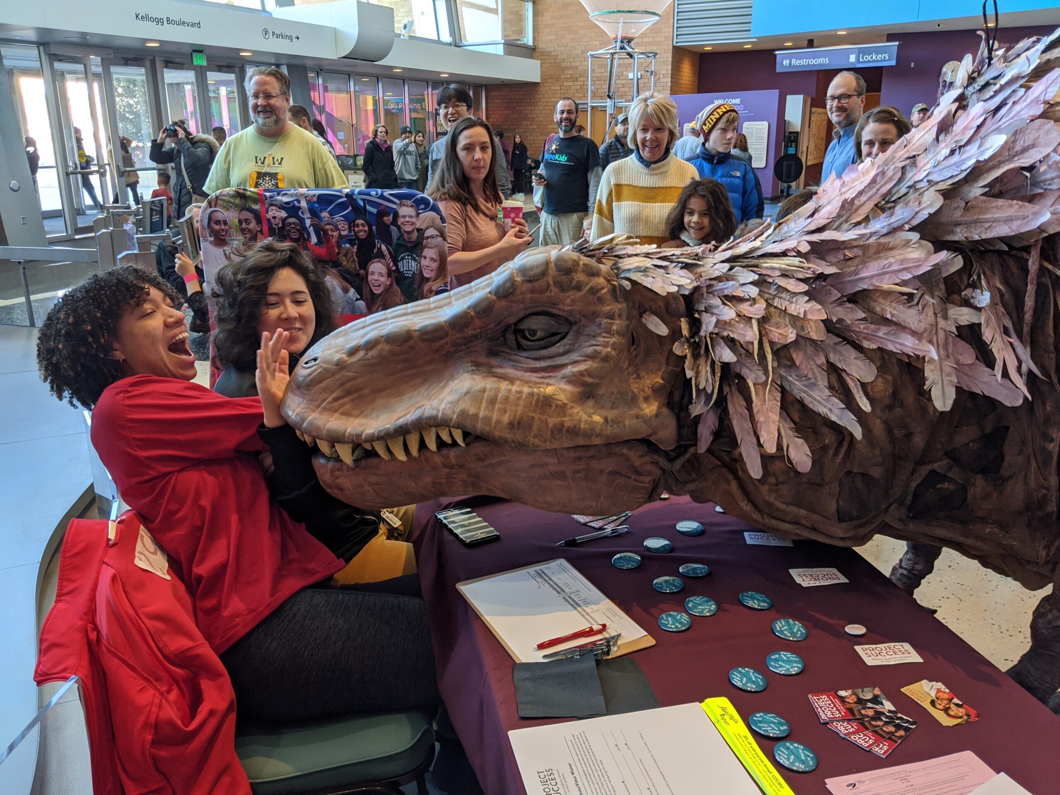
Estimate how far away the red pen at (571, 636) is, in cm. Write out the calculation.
Edges: (536, 646), (607, 626)
True span across the line of sight ≈ 14.3 cm
Span in the image = √((607 - 536)² + (646 - 626)²) = 74 px
Focal length ≈ 760 px
Depth = focal length · true span / span in the image = 760 · 14.3 / 74 = 146.9 cm
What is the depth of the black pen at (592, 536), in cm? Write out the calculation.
Edges: (556, 545), (628, 528)
True span across the line of sight ≈ 18.7 cm
Span in the image = √((628 - 556)² + (545 - 528)²) = 74 px
Depth = focal length · true span / span in the image = 760 · 18.7 / 74 = 192.1 cm
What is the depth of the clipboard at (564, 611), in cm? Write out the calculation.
Edges: (457, 585), (654, 643)
True span across the line of sight ≈ 41.3 cm
Span in the image = √((654 - 457)² + (643 - 585)²) = 205 px
Depth = focal length · true span / span in the image = 760 · 41.3 / 205 = 153.1 cm
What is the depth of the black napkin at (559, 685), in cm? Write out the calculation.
Edges: (514, 683), (600, 684)
True span across the line of sight ≈ 15.2 cm
Span in the image = √((600 - 514)² + (684 - 683)²) = 86 px
Depth = focal length · true span / span in the image = 760 · 15.2 / 86 = 134.3 cm
